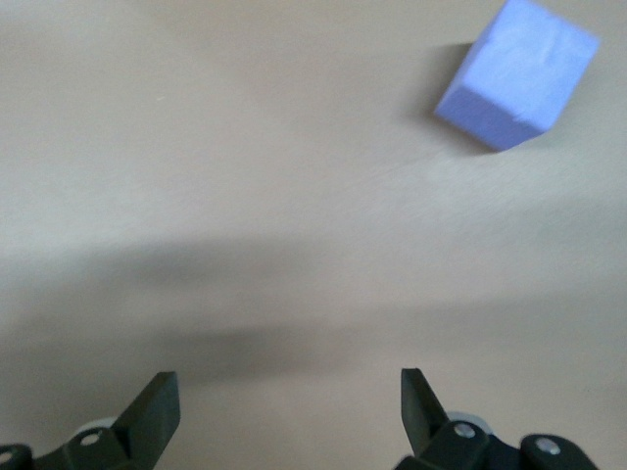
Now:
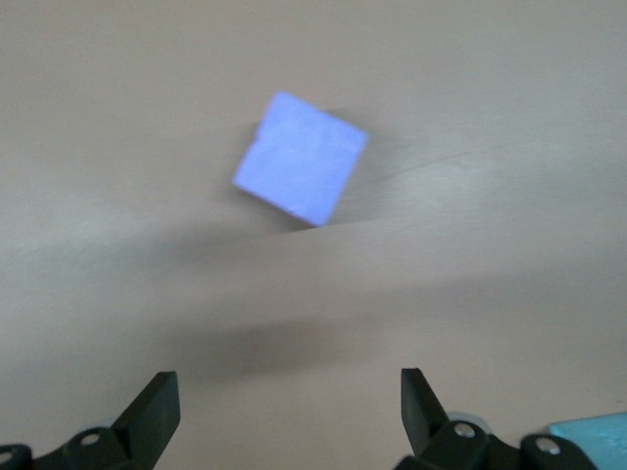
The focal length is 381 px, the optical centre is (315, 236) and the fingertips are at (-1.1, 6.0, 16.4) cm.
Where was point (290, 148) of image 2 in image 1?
[519, 52]
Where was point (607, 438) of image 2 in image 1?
out of view
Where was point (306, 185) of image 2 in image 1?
[534, 89]
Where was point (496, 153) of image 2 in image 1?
out of view
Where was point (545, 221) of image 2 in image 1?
out of view
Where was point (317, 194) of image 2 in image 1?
[545, 99]
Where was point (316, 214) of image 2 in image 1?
[544, 118]
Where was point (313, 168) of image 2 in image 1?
[541, 74]
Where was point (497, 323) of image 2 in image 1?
out of view
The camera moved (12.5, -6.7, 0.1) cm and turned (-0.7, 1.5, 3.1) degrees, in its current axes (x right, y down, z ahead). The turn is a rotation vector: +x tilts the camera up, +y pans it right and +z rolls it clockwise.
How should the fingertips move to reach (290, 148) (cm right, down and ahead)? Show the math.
Same point in image 1: (519, 52)
Lens distortion: small
Corrected for the turn = (519, 52) rotated by (0.7, -1.5, -3.1) degrees = (497, 38)
Shift in x = 497 - 290 = 207 px
Pixels from centre = 497 - 315 = 182 px
Depth = (focal length · move right - pixels from centre · move ahead) / shift = (381 · 12.5 - 182 · 0.1) / 207 = (4762.5 - 18.2) / 207 = 4744.3 / 207 = 22.9 cm
Right of the camera = (x - centre x) · depth / focal length = (290 - 315) · 22.9 / 381 = -1.5 cm
Down from the camera = (y - centre y) · depth / focal length = (148 - 236) · 22.9 / 381 = -5.3 cm
Offset = (right, down, depth) - fingertips = (-1.5, -5.3, 22.9) - (-1.1, 6.0, 16.4) = (-0.4, -11.3, 6.5) cm
Would closing now pinch that exact spot? no
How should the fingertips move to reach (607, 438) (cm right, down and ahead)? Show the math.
Same point in image 1: out of view, so can't triangulate
Depth ≈ 26.3 cm
Right of the camera ≈ 20.4 cm
Down from the camera ≈ 14.1 cm
Offset = (right, down, depth) - fingertips = (20.4, 14.1, 26.3) - (-1.1, 6.0, 16.4) = (21.5, 8.1, 9.9) cm
Would closing now pinch that exact spot? no
